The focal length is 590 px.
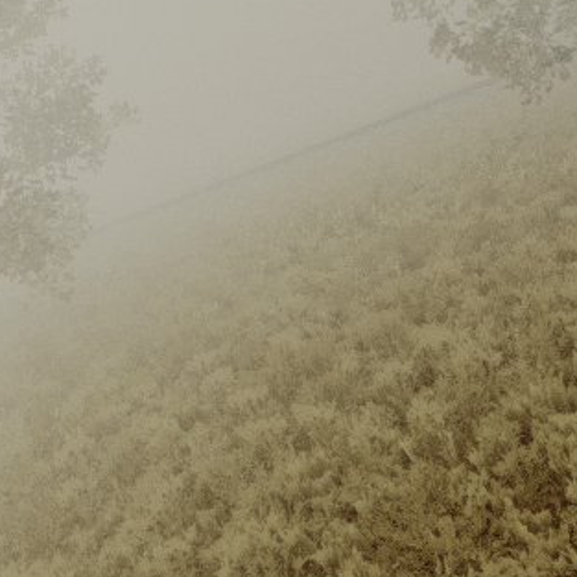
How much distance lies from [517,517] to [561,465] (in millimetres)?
618

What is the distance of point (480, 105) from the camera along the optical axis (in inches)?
930

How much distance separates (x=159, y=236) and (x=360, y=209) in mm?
12701

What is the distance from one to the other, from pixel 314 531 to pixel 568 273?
16.1ft

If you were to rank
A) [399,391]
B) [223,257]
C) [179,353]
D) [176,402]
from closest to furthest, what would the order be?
1. [399,391]
2. [176,402]
3. [179,353]
4. [223,257]

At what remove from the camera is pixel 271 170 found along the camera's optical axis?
100ft

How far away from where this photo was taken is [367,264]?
38.5ft

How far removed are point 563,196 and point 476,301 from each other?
443 centimetres

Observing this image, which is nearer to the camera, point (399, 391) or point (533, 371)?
point (533, 371)

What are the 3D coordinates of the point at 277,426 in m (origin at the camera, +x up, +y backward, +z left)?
(-1.49, -6.87, 0.13)

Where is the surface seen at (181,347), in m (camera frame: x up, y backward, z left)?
(-0.94, -10.34, 1.85)

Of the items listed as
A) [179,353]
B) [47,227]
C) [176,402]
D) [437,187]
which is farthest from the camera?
[47,227]

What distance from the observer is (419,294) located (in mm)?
8978

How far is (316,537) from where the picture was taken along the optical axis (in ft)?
18.4

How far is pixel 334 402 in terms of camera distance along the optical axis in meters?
7.04

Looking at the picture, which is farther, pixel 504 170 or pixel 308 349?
pixel 504 170

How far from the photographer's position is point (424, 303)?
8998mm

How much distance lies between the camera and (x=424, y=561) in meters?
4.55

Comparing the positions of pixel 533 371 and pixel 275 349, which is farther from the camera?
pixel 275 349

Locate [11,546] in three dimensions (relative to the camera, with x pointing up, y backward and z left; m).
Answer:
(-2.79, -6.98, 3.07)
